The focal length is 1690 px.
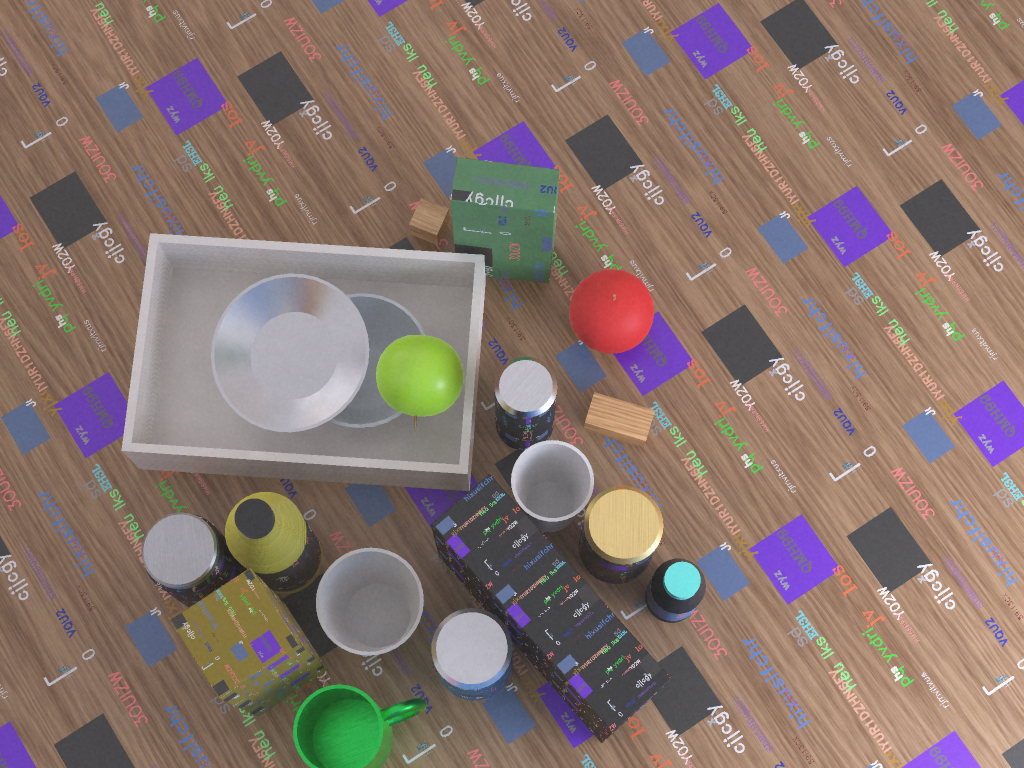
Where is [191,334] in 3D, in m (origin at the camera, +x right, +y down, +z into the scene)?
(-0.296, -0.046, 1.562)

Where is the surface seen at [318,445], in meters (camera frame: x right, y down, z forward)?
(-0.176, 0.056, 1.535)

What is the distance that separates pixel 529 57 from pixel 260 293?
14.34 inches

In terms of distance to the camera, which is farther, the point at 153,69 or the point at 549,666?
the point at 153,69

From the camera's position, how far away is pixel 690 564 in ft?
4.603

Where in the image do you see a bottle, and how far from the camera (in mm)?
(274, 542), 1347 mm

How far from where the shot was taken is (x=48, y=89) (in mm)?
1629

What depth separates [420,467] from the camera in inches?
57.32

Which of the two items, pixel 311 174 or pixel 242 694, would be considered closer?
pixel 242 694

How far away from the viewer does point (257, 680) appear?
131.2cm

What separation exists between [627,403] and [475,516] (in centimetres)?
23.0

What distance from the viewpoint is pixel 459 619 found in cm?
137.5

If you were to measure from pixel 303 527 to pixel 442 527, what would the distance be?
11.7cm

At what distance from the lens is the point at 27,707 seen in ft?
4.846

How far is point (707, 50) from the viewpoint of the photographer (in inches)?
64.55

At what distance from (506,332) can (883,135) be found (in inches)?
16.18

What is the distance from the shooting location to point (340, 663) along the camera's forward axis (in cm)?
148.7

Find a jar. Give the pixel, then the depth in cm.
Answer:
[188, 557], 137.1 cm

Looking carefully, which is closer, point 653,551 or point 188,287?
point 653,551
